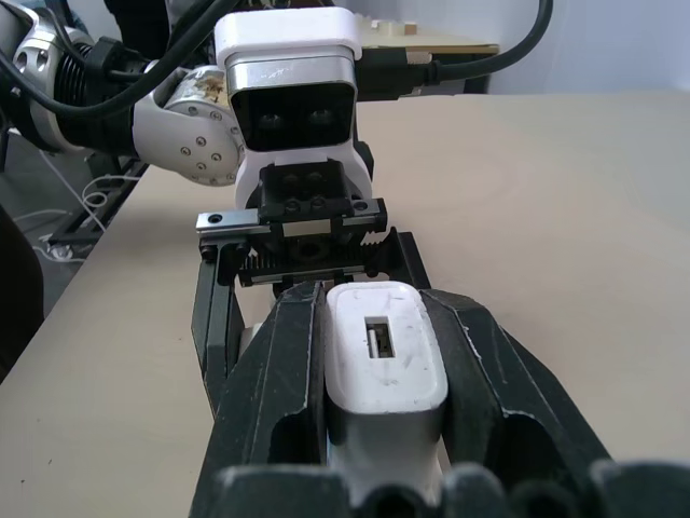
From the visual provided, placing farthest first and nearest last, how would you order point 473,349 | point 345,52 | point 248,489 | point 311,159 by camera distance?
point 311,159
point 345,52
point 473,349
point 248,489

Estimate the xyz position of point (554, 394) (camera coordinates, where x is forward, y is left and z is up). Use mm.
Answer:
(62, -31, -20)

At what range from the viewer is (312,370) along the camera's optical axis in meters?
0.063

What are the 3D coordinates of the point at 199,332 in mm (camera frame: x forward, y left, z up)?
(124, 41, -22)

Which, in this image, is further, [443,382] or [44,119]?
[44,119]

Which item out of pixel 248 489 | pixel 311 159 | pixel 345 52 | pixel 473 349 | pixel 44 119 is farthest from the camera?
pixel 44 119

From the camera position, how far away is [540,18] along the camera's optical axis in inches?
5.57

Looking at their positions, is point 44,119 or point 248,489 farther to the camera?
point 44,119

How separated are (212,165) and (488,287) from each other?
0.555 ft

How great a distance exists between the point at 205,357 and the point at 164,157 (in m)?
0.168

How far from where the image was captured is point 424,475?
0.078m

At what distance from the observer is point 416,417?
0.070m

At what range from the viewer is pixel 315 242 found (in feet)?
0.514

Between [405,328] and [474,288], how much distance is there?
0.143 meters

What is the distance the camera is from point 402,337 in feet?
0.266

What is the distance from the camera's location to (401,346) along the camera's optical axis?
0.079m

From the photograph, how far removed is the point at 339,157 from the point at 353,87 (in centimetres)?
4.0

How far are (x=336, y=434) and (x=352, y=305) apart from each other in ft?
0.084

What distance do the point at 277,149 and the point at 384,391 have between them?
11.1 cm

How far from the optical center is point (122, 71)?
0.228 m

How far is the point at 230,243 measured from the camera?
0.150 meters

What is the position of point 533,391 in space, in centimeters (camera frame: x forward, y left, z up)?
(6.2, -2.8, -1.9)

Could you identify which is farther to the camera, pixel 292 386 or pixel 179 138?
pixel 179 138
